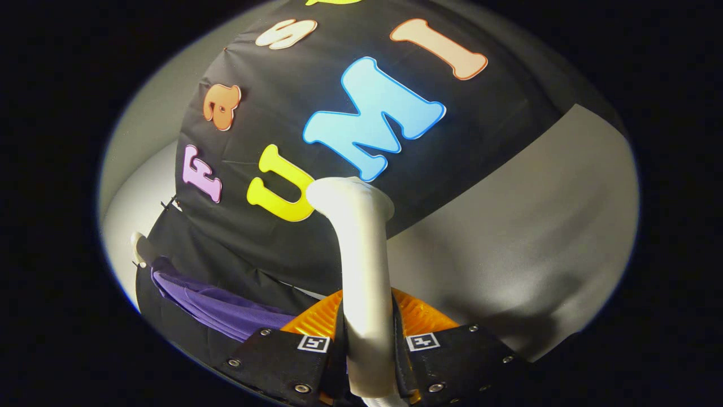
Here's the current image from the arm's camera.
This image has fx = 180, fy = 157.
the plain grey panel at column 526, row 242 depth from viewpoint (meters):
0.16
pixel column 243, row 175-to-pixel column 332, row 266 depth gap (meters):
0.20
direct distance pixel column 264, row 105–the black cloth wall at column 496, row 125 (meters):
0.79
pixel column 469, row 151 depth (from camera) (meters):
0.51
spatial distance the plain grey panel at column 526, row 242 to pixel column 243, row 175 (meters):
0.89
